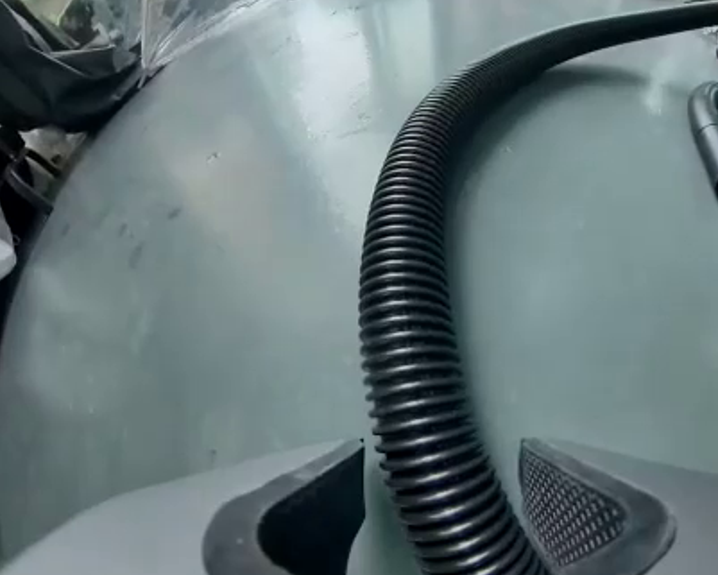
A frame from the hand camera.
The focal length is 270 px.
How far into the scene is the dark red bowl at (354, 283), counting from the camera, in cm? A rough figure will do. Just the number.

no dark red bowl visible

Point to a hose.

(410, 343)

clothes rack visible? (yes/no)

no

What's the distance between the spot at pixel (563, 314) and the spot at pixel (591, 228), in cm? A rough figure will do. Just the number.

6

